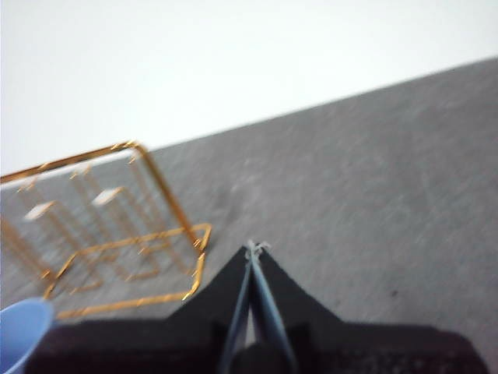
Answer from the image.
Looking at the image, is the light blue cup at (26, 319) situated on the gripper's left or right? left
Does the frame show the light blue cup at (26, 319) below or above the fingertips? below
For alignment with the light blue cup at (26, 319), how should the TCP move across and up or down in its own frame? 0.199 metres to the left / 0.147 metres down
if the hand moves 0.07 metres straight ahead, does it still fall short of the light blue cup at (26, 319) yes
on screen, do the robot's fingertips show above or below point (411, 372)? above
